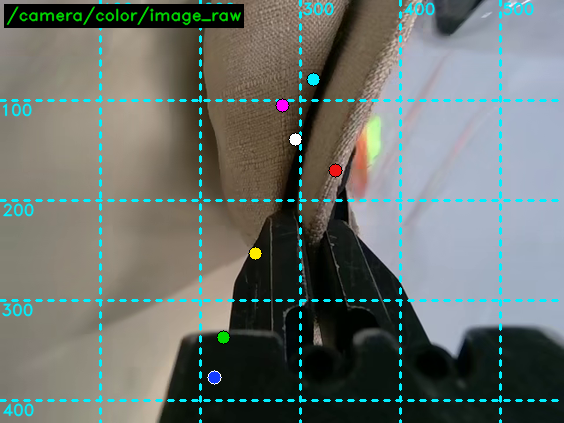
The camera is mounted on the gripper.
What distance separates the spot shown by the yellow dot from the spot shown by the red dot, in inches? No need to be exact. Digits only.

1

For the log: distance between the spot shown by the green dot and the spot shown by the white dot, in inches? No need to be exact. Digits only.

2

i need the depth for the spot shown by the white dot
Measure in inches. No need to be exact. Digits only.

4

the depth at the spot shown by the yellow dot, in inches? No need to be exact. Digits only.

3

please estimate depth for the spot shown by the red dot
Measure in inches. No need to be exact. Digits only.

3

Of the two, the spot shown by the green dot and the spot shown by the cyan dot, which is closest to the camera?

spot shown by the green dot

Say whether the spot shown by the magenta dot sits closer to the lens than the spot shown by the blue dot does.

No.

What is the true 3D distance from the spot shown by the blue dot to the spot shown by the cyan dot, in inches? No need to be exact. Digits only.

3

